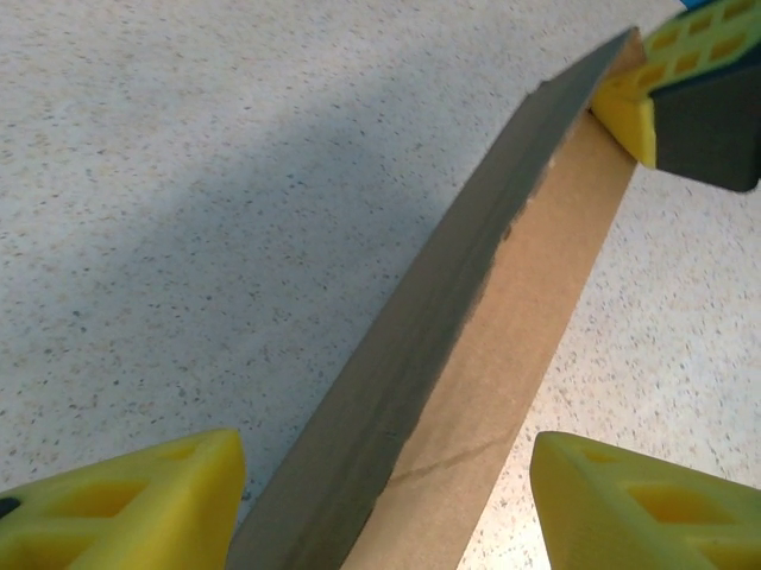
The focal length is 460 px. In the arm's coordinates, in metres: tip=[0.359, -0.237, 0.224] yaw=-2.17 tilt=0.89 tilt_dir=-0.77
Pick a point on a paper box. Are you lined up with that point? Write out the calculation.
Paper box: pixel (476, 356)
Going straight down, the gripper lands at: (318, 469)
Gap right in the picture ~ 0.038 m
Gap up in the picture ~ 0.032 m
Picture right, in the arm's axes = (cos(yaw), sin(yaw)) = (cos(-2.17), sin(-2.17)) = (-0.564, -0.826)
Picture up, in the arm's axes = (-sin(yaw), cos(yaw)) = (0.826, -0.564)
Move = gap right * picture right + gap up * picture up = 0.038 * (-0.564, -0.826) + 0.032 * (0.826, -0.564) = (0.005, -0.049) m
Target = tip + move = (0.359, -0.237) + (0.005, -0.049) = (0.364, -0.286) m
Length of the move = sqrt(0.005**2 + (-0.049)**2) = 0.049 m
Lined up (within 0.02 m)? 0.049 >= 0.02, so no
